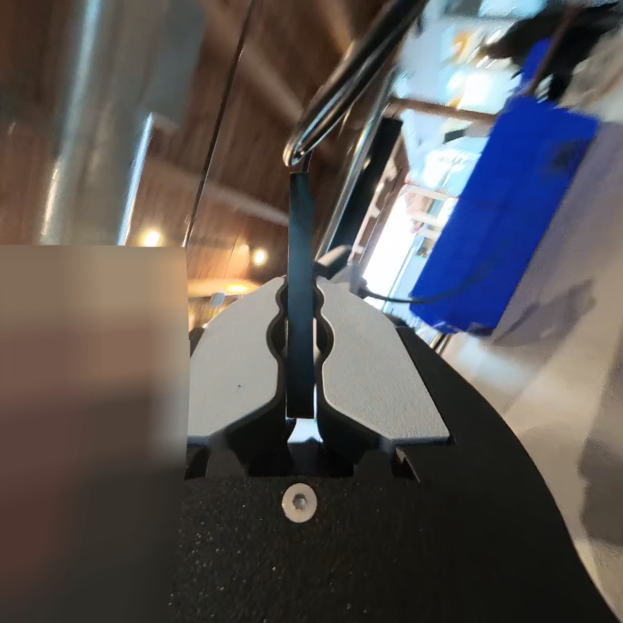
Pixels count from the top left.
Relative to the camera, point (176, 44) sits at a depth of one hundred fifty-seven centimetres.
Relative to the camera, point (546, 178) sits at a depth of thirty-four centimetres.
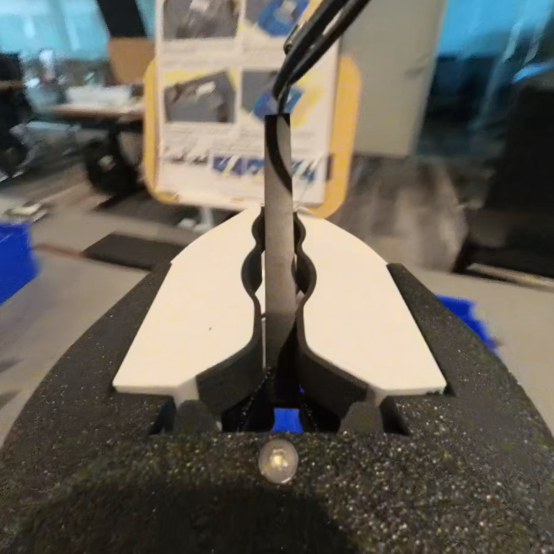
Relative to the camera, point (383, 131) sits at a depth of three hundred forty-eight centimetres.
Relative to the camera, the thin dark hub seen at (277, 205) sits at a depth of eleven centimetres.
